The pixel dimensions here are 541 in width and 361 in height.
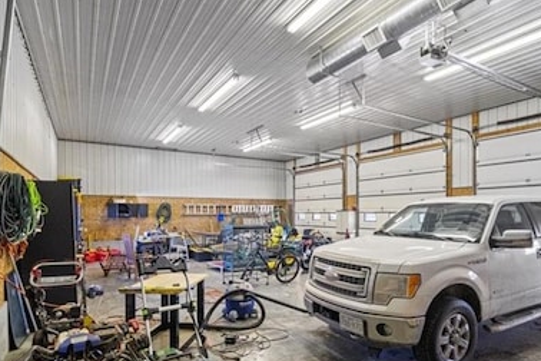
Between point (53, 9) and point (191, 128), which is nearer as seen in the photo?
point (53, 9)

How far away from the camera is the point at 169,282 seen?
11.8ft

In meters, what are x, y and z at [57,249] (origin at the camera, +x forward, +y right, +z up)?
(5.21, -3.13, -1.07)

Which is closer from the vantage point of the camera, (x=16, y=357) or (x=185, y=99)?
(x=16, y=357)

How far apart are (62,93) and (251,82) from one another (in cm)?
476

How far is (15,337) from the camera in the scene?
4185mm

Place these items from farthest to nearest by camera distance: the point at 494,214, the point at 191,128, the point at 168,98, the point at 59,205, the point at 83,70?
1. the point at 191,128
2. the point at 168,98
3. the point at 83,70
4. the point at 59,205
5. the point at 494,214

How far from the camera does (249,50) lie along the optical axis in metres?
6.11

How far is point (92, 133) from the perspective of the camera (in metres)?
13.1

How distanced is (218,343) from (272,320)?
113 cm

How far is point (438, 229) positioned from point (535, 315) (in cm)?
147

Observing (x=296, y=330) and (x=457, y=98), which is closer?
(x=296, y=330)

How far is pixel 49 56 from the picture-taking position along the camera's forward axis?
672 cm

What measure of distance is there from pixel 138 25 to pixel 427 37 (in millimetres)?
4402

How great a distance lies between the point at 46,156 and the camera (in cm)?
938

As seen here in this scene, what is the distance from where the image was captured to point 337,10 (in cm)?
471

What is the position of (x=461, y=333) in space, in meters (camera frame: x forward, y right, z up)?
(3.16, 1.95, -1.55)

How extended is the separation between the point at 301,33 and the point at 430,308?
436cm

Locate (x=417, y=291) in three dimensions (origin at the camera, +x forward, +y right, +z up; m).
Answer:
(2.93, 1.37, -1.03)

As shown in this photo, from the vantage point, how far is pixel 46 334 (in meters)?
3.41

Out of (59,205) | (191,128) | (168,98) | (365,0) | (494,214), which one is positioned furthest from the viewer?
(191,128)

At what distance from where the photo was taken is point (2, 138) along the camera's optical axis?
4.32 metres

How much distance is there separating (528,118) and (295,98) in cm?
595
